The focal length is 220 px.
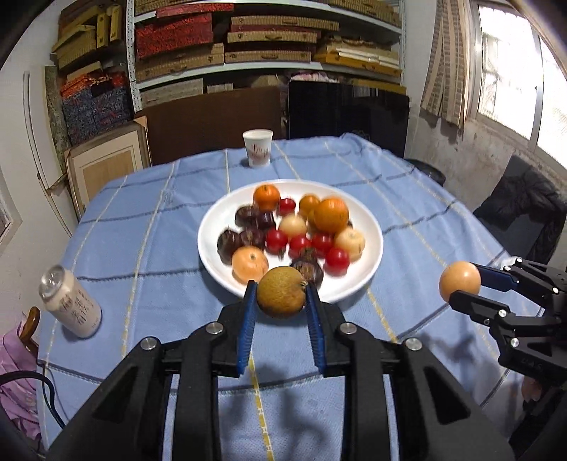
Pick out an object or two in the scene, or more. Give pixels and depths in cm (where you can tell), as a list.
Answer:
- drink can [69,302]
- small brownish-yellow fruit [282,296]: 10.6 cm
- white plate [215,216]: 31.9 cm
- paper cup [258,147]: 47.8 cm
- blue checked tablecloth [141,220]: 36.7 cm

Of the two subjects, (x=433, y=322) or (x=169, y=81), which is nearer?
(x=433, y=322)

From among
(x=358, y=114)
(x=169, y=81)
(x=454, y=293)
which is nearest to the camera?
(x=454, y=293)

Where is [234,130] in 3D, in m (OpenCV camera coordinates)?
(-0.277, -0.618, 1.181)

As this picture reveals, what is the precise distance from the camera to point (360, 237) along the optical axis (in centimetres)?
27.2

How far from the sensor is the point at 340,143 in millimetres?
659

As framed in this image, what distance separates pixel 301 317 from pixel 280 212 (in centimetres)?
17.6

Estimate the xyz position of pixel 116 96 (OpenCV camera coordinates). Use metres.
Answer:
(-1.019, -0.850, 0.858)

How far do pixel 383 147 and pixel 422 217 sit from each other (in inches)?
52.39

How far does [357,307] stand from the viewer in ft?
0.78

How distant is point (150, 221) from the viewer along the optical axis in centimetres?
36.3

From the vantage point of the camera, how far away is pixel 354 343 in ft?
0.23

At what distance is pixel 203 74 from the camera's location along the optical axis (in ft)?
3.24

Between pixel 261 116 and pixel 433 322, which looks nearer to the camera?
pixel 433 322

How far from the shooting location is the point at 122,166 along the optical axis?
0.99 metres

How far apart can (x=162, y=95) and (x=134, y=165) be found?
17.74 inches

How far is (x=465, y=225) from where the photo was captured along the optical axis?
32.5 centimetres

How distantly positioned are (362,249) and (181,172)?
1.562ft
